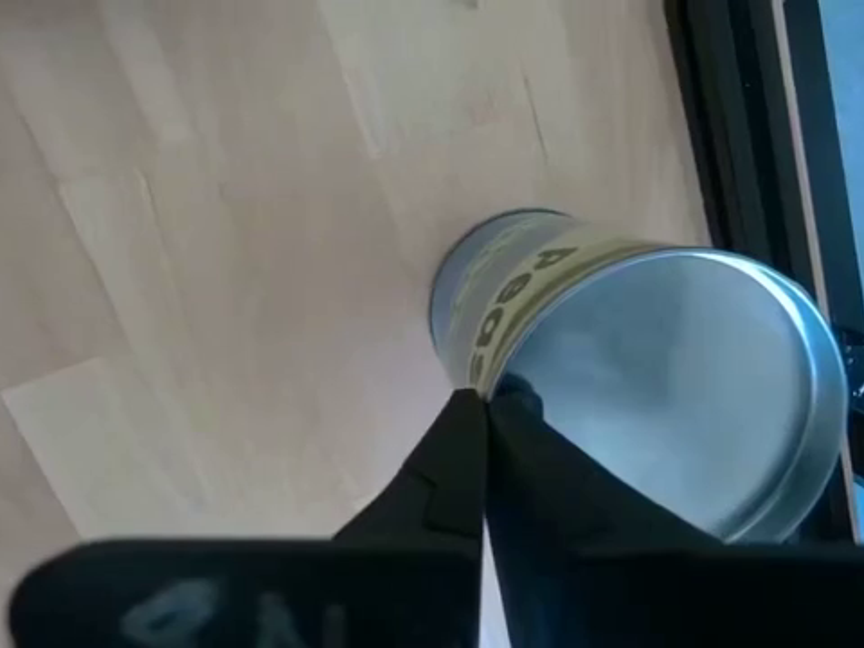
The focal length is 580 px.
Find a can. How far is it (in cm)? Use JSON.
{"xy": [666, 341], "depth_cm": 11.6}
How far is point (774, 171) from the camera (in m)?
0.175
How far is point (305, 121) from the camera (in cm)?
17.3
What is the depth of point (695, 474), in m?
0.122
